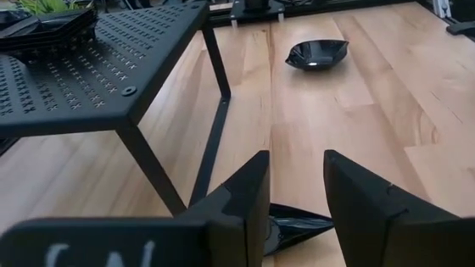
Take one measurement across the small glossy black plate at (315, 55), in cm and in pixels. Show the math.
Physical size ≈ 8.9 cm
Opposite edges: (288, 55), (345, 55)
Apparent size = 345 - 288 = 57 px
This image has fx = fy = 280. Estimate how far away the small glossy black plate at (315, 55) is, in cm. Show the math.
Depth = focal length × physical size / apparent size = 280 × 8.9 / 57 = 43.7 cm
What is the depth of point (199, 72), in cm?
48.5
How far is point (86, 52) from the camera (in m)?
0.245
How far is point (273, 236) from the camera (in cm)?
22.2
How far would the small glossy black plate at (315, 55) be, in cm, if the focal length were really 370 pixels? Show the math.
Depth = focal length × physical size / apparent size = 370 × 8.9 / 57 = 57.8 cm
